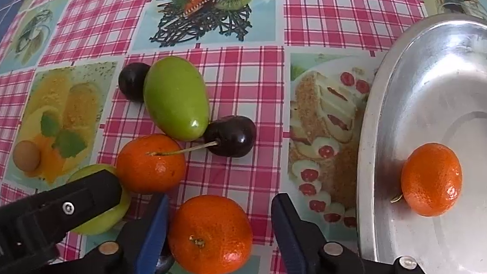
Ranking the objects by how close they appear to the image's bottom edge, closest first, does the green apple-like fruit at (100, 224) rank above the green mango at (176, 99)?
yes

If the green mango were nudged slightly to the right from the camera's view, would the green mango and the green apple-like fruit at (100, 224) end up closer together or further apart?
further apart

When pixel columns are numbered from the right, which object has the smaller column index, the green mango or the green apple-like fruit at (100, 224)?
the green mango

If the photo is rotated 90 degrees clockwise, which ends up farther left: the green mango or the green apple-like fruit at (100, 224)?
the green apple-like fruit

